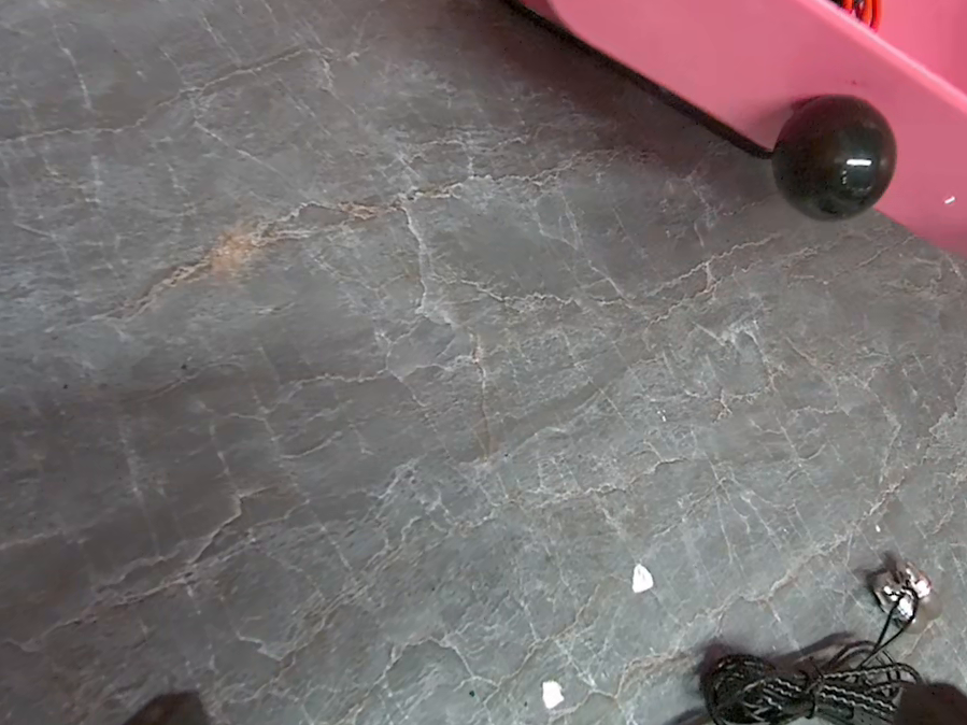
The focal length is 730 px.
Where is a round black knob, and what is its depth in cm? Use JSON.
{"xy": [837, 150], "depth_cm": 18.0}
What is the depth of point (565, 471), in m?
0.253
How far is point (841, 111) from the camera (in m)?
0.182
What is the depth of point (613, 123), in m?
0.334
